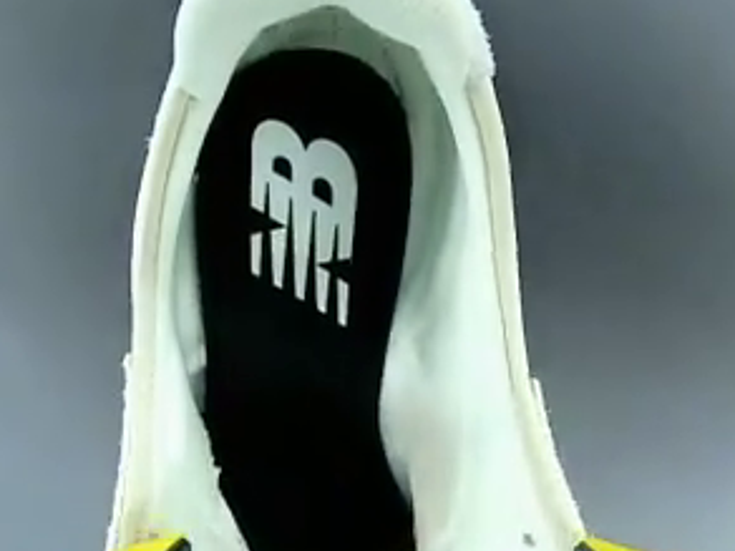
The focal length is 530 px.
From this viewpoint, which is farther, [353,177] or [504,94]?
[504,94]

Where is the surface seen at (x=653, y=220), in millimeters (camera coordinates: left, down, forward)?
(-113, -25, 191)

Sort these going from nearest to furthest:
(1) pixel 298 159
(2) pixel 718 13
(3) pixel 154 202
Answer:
(3) pixel 154 202 → (1) pixel 298 159 → (2) pixel 718 13

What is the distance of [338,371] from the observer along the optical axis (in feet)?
0.523

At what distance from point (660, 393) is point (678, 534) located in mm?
100

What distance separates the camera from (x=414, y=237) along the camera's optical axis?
0.480ft

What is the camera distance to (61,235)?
0.188m

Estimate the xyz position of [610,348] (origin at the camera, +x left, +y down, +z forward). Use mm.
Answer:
(-101, 28, 204)

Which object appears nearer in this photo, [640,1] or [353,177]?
[353,177]

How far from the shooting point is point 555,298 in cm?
19.8

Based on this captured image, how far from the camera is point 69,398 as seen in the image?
20.5 centimetres

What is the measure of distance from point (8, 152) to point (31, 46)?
0.044m

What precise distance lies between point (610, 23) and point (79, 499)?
0.316 m

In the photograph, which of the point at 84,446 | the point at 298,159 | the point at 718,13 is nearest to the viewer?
the point at 298,159

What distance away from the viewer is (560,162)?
185 millimetres

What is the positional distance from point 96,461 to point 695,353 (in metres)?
0.280

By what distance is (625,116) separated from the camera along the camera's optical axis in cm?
18.1

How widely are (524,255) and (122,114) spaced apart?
16.0 cm

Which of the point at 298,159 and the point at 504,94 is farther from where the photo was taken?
the point at 504,94

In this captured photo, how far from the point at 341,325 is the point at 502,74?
0.106m

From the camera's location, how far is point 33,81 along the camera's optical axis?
0.565 ft

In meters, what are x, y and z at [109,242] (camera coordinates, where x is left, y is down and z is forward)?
(0.100, -0.015, 0.189)

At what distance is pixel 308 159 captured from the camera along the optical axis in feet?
0.465
